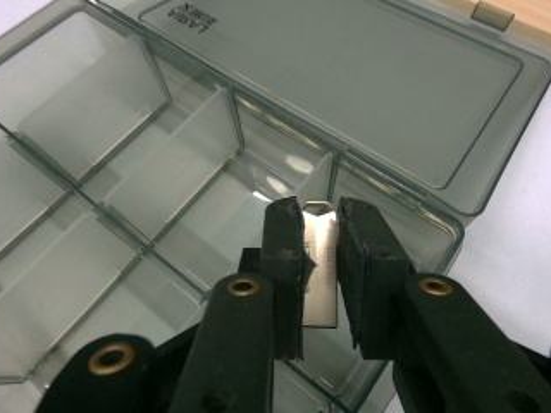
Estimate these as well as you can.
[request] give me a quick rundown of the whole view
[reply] Two black gripper fingers hold a small, flat silver metal piece over a clear plastic box split into compartments. The box's lid is open, and the compartments in view look empty. It sits on a pale surface, with a bit of light wood-colored material at the top right.
[request] Give me the range from the camera to the spot at x=104, y=327.
[reply] 5.8 inches
[request] distance the small silver metal plate at x=319, y=265 and the spot at x=55, y=171
[reply] 4.9 inches
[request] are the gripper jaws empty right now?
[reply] No, they're holding something.
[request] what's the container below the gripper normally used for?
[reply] Storing and sorting small items.
[request] which of the spot at x=55, y=171 and the spot at x=309, y=379 does the camera see from farther away
[reply] The spot at x=55, y=171
[request] what depth is the small silver metal plate at x=319, y=265 at
[reply] 3.6 inches
